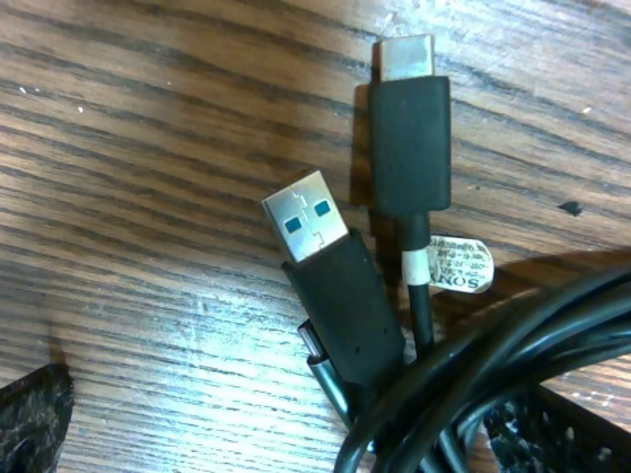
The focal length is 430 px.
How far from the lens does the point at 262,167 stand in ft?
0.25

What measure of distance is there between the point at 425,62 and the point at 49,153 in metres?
0.07

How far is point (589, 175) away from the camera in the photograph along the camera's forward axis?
0.08 metres

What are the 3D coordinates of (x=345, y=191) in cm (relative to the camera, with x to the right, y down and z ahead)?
(0.5, -0.8, 7.9)

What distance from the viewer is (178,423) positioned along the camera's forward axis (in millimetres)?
98

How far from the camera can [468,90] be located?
74 millimetres

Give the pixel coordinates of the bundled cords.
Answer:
(515, 343)

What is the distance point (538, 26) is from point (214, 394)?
94 millimetres

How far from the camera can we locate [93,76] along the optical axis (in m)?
0.07

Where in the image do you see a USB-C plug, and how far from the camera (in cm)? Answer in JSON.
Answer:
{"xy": [408, 118], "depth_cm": 7.0}

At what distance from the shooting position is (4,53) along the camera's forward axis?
0.07 m

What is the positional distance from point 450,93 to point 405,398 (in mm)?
55

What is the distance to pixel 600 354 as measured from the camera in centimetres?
8.5

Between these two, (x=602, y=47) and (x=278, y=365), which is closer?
(x=602, y=47)

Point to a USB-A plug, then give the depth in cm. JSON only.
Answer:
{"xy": [310, 225], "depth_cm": 7.7}

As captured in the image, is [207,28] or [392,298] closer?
[207,28]

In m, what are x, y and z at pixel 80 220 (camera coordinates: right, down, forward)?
(-0.045, -0.003, 0.078)

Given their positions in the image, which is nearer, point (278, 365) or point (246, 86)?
point (246, 86)

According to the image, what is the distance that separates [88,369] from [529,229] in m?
0.10

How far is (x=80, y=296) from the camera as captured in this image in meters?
0.08
